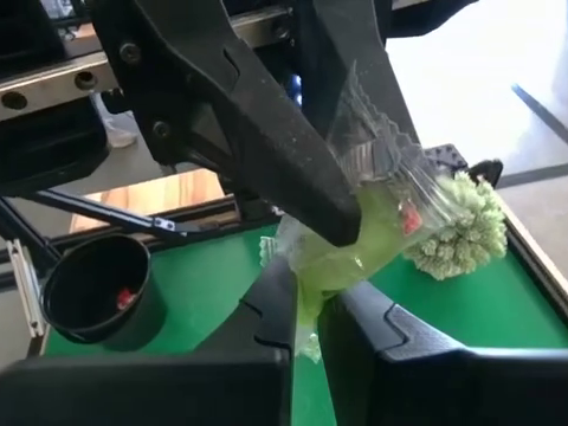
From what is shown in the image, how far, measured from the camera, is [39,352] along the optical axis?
22.40 inches

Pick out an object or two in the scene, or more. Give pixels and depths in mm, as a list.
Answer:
- pale green sweet (378, 245): 78 mm

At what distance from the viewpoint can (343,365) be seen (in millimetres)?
78

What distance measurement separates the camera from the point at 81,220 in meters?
0.71

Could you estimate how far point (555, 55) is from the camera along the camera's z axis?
2.38m

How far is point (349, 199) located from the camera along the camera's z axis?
0.231 ft

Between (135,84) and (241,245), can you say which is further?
(241,245)

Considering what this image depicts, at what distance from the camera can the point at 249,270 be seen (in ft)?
2.03

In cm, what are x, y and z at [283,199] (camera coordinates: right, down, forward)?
(0.0, -0.3, 8.6)

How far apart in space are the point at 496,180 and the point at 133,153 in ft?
6.52

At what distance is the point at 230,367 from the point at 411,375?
0.03m

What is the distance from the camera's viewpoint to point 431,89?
233.8 centimetres

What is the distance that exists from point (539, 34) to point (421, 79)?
908mm

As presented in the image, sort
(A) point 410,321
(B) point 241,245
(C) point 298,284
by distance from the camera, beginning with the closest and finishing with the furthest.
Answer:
(A) point 410,321, (C) point 298,284, (B) point 241,245

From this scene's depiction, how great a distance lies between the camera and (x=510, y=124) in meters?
2.03

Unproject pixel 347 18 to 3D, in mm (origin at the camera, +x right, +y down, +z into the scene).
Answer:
(15, -46, 91)

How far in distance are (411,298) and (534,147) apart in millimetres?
1765

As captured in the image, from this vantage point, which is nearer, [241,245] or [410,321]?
[410,321]
